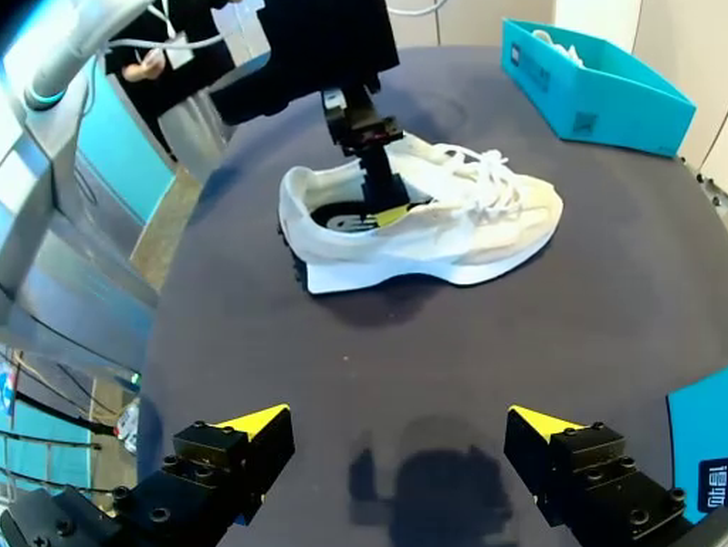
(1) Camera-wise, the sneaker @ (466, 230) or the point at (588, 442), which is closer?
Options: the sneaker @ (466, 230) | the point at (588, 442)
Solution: the point at (588, 442)
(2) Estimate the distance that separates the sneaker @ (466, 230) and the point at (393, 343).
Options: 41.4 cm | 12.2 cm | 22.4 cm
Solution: 12.2 cm
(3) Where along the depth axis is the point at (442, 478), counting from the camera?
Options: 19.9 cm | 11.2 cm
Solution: 19.9 cm
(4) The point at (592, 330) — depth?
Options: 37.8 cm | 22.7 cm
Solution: 22.7 cm
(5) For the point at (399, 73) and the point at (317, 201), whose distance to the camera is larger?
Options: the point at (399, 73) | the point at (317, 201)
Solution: the point at (399, 73)
